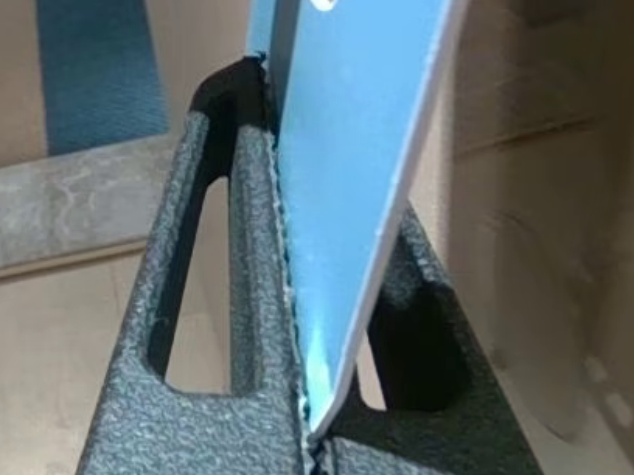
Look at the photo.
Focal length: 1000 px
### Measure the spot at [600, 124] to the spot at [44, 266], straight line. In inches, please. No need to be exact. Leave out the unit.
55

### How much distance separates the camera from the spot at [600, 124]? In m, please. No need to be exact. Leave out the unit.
0.12

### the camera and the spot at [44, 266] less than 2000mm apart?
yes

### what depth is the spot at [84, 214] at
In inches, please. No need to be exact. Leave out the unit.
60

